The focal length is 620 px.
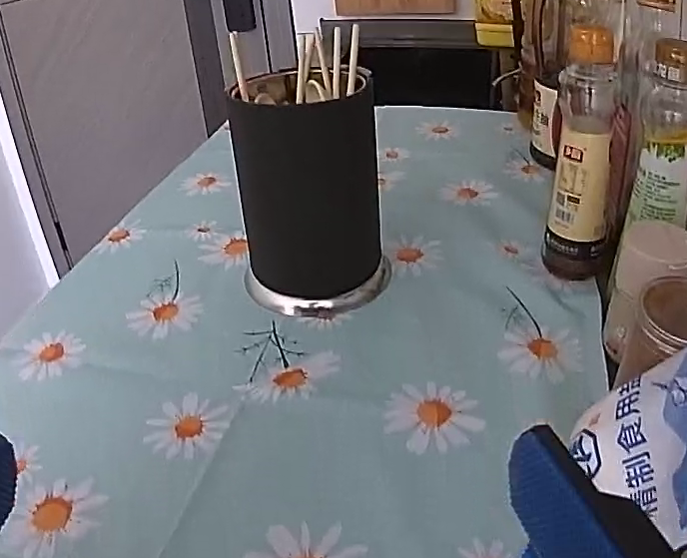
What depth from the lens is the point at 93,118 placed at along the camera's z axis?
155.9cm

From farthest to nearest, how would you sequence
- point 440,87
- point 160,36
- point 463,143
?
point 160,36 → point 440,87 → point 463,143

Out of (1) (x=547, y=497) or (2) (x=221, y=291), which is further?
(2) (x=221, y=291)

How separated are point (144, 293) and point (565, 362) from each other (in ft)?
1.12

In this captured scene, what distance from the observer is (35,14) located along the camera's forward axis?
4.587 ft

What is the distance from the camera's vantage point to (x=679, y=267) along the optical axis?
1.083ft

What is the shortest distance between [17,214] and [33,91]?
16.86 inches

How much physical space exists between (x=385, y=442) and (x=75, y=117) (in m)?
1.54

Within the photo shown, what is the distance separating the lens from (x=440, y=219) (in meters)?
0.57

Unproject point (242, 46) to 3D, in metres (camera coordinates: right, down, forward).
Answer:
(-0.229, -0.548, 1.357)

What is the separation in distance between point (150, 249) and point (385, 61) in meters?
0.81

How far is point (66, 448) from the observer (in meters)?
0.36

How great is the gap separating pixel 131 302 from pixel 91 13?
1226 millimetres

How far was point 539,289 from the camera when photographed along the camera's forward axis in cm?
46.9

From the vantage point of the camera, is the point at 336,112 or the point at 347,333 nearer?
the point at 336,112

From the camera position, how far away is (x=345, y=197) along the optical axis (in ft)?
1.41

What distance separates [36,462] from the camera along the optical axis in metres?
0.35

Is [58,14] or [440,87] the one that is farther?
[58,14]

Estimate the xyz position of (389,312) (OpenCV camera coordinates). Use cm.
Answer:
(3.5, 2.6, 46.3)

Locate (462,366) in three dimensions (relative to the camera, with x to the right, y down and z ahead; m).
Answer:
(0.081, 0.059, 0.407)

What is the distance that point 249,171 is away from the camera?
42.5 centimetres

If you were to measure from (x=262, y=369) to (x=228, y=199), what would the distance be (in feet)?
0.91

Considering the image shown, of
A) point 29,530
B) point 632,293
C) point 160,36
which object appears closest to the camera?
point 29,530
